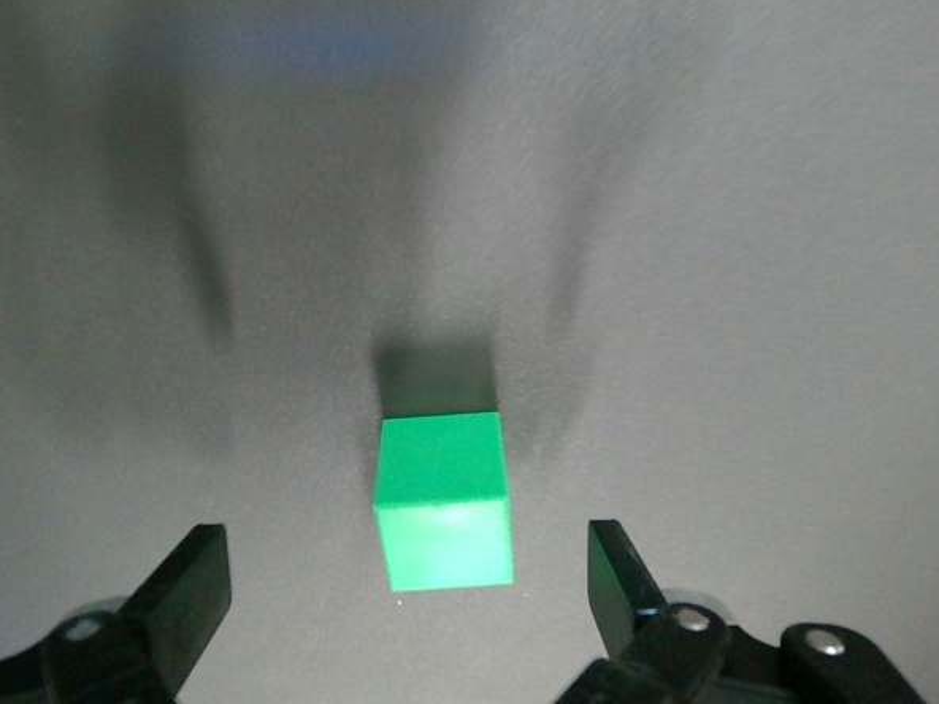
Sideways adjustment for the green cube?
right by 0.8 centimetres
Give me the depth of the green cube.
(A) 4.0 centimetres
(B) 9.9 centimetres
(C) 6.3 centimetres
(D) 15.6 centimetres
D
